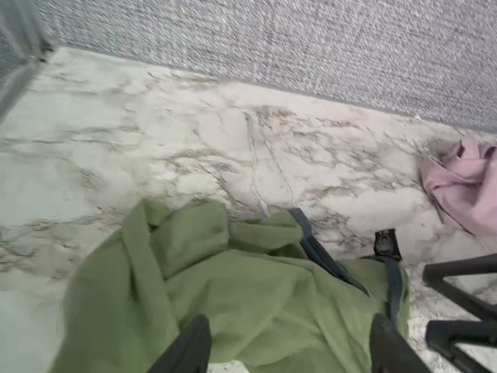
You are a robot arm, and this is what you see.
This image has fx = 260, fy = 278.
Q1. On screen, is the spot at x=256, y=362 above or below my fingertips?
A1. below

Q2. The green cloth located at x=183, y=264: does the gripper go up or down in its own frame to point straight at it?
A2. down

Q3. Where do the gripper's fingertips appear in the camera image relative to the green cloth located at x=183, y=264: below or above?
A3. below

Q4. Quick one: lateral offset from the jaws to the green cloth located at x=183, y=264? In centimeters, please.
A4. 10.8 left

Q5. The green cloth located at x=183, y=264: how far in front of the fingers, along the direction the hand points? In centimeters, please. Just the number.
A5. 14.7

